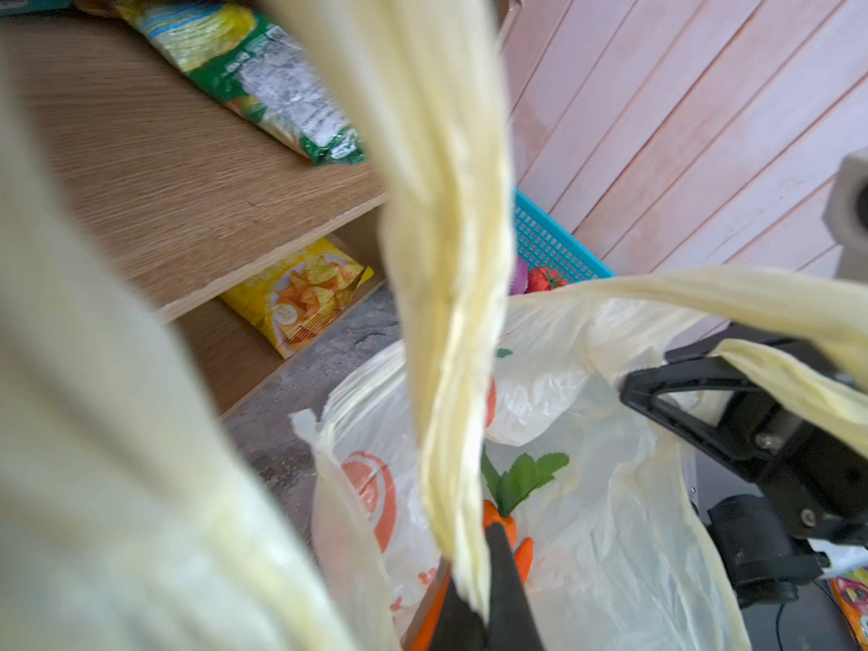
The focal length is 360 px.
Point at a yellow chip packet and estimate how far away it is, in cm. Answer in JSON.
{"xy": [295, 297], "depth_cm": 34.0}
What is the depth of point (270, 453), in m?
0.299
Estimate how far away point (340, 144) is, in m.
0.234
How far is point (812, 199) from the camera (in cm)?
48.8
